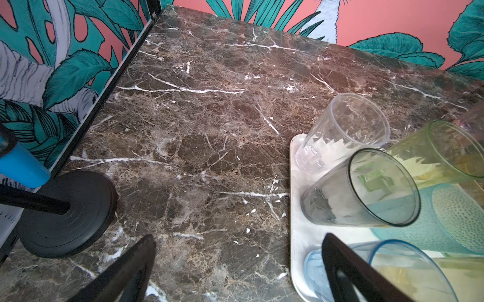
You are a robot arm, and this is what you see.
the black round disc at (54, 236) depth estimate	22.8 cm
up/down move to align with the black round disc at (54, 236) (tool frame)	down: 11.7 cm
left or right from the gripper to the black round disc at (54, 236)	left
